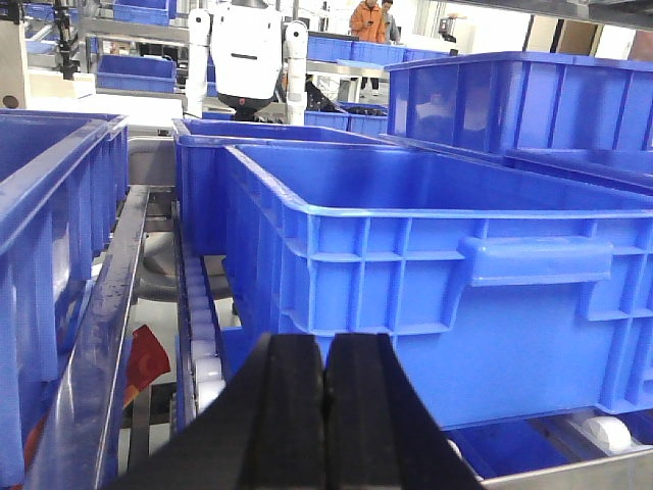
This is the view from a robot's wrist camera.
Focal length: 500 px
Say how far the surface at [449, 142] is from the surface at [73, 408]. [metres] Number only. 0.759
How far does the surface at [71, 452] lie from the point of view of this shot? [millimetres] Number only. 276
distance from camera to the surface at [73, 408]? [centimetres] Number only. 31.1
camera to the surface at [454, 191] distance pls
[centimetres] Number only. 67.5
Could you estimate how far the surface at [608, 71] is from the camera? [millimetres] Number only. 880
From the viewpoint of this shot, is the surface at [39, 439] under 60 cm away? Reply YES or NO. YES
